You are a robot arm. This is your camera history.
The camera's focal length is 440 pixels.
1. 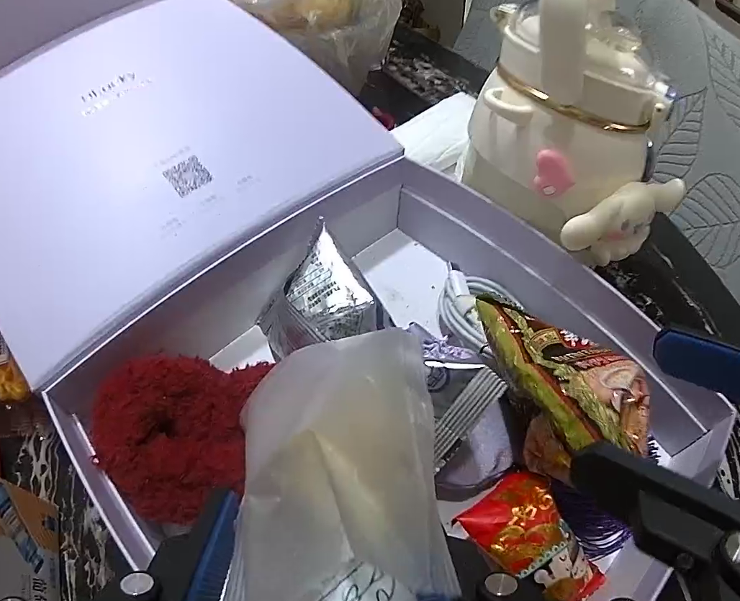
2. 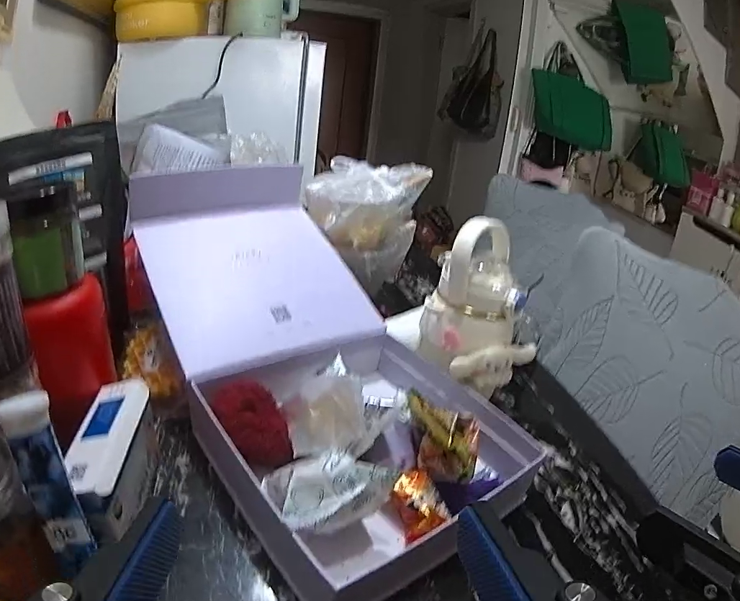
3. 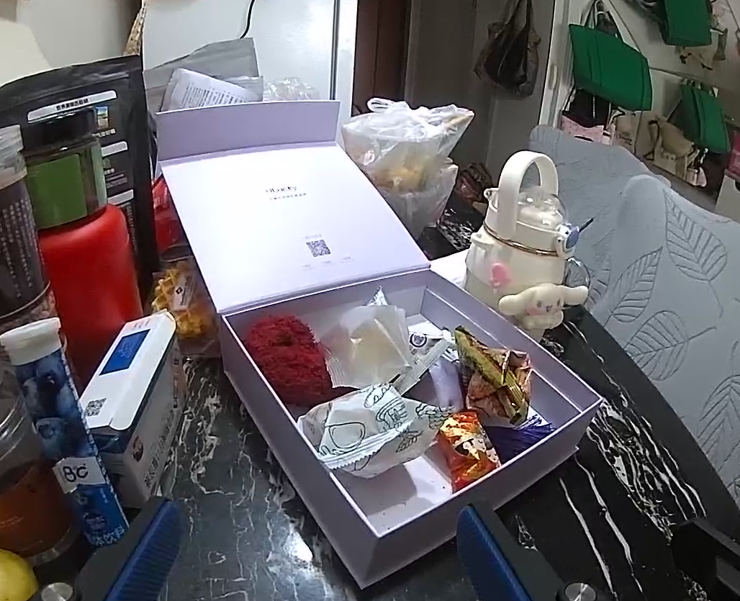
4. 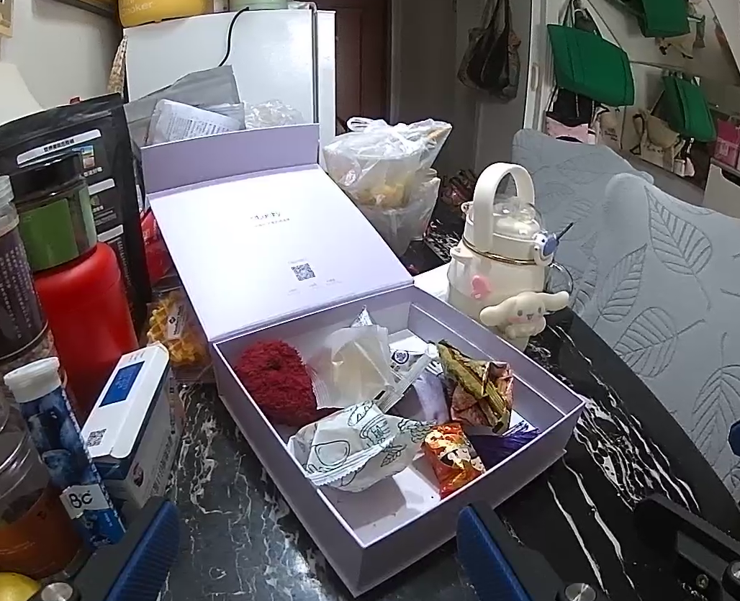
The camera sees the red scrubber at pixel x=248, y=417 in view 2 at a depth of 32.8 cm.
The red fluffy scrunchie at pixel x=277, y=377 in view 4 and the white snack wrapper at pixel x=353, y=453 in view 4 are 9.9 cm apart.
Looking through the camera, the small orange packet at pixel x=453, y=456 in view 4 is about 28.9 cm away.
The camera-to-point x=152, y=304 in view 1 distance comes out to 16.8 cm.
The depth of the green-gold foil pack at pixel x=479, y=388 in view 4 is 29.9 cm.
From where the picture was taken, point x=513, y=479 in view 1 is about 15.6 cm away.
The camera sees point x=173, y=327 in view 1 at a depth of 18.1 cm.
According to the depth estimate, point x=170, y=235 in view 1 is 18.0 cm from the camera.
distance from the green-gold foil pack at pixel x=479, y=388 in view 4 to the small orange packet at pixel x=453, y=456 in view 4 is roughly 5.1 cm
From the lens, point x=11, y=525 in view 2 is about 15.7 cm away.
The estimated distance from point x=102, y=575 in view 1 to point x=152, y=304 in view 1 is 12.7 cm.
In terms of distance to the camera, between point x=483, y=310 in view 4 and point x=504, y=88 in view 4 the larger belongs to point x=504, y=88 in view 4.
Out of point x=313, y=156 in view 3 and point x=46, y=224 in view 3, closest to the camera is point x=46, y=224 in view 3.
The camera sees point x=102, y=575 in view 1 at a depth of 14.3 cm.
